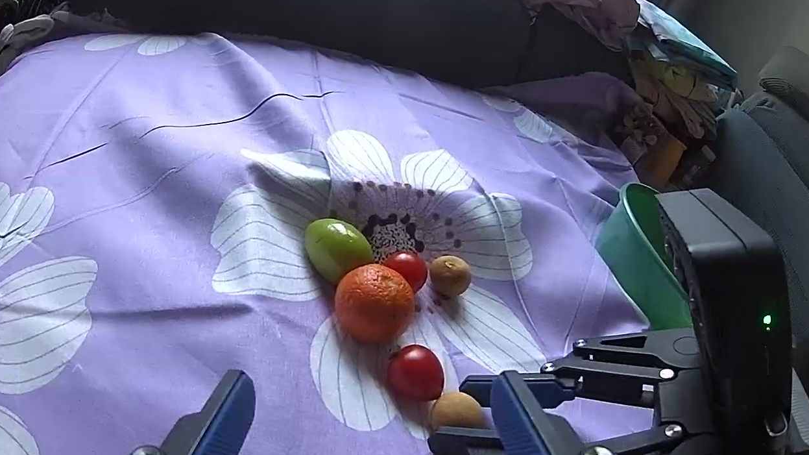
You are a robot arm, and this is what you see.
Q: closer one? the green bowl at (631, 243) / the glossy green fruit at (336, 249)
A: The glossy green fruit.
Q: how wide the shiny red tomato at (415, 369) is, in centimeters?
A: 2.8 centimeters.
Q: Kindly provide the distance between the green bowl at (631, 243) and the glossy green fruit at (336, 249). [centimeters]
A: 23.3 centimeters.
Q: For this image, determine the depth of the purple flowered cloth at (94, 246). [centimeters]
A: 18.2 centimeters.
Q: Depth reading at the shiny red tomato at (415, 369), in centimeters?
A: 19.0 centimeters.
